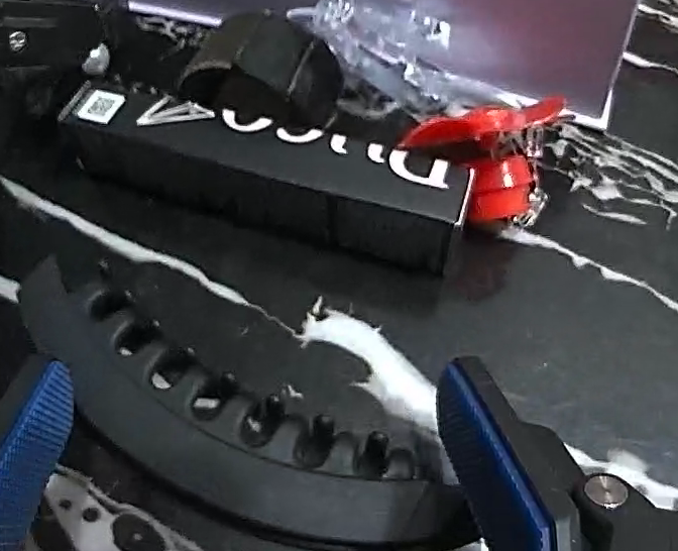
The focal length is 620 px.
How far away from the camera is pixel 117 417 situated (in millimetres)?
128

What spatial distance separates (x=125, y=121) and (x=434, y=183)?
0.087 metres

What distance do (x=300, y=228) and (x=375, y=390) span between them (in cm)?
4.9

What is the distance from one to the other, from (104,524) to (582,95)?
0.603 ft

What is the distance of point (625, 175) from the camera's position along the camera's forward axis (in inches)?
7.11

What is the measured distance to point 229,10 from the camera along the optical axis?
8.54 inches

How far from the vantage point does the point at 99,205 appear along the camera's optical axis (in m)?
0.181

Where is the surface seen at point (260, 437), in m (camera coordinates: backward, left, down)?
(-0.132, 0.016, 0.035)

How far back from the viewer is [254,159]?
0.155 meters

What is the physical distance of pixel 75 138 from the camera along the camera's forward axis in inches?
6.77

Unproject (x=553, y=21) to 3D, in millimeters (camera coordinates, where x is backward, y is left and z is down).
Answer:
(-166, -66, -73)

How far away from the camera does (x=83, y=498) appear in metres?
0.135

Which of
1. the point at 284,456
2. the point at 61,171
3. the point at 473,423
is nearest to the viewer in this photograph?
the point at 473,423

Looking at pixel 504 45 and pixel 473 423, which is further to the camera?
pixel 504 45

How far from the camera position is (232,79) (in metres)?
0.156

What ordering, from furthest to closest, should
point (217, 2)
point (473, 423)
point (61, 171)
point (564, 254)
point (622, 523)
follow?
1. point (217, 2)
2. point (61, 171)
3. point (564, 254)
4. point (473, 423)
5. point (622, 523)

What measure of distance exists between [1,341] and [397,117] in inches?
5.48

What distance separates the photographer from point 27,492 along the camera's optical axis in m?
0.088

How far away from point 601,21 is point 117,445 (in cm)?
16.9

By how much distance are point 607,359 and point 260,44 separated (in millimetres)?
123

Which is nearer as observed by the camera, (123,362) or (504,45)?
(123,362)

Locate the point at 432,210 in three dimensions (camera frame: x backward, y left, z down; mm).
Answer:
(-145, -22, -15)
